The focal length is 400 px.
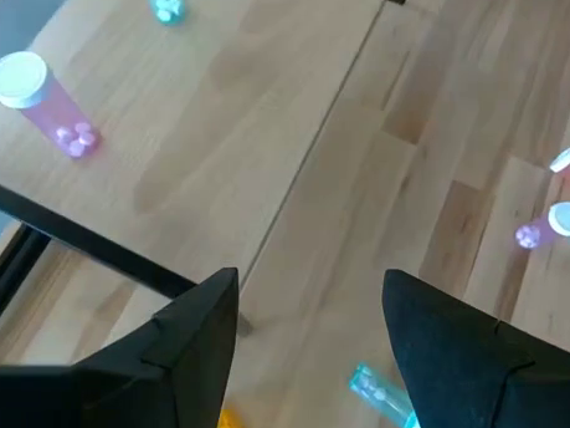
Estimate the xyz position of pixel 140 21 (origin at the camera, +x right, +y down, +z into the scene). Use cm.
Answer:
(-9.5, -12.7, 26.5)

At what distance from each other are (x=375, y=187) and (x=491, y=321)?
1.047 ft

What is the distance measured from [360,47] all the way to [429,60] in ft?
0.683

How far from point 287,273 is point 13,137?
0.229 m

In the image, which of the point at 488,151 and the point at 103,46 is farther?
the point at 488,151

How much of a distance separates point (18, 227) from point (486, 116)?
465mm

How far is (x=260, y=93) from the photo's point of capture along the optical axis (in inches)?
9.79

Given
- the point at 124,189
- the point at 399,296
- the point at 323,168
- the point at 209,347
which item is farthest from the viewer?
the point at 323,168

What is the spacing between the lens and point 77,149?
228 millimetres

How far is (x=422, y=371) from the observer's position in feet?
0.275

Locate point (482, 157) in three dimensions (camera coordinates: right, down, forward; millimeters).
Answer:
(195, -56, 398)

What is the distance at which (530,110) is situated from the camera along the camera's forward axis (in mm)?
414

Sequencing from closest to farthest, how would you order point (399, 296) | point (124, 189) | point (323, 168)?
point (399, 296), point (124, 189), point (323, 168)

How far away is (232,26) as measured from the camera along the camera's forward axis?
0.867 feet

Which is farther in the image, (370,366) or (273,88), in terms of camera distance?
(370,366)

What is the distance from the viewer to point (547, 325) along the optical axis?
1.146ft

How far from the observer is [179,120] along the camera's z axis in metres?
0.242

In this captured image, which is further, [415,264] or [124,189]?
[415,264]

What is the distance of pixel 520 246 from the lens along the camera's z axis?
1.215 ft

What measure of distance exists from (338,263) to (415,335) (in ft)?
0.917

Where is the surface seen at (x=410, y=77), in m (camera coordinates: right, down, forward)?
(0.132, -0.143, 0.426)

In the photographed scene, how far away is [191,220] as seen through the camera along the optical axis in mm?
221

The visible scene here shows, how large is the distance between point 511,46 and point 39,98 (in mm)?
461
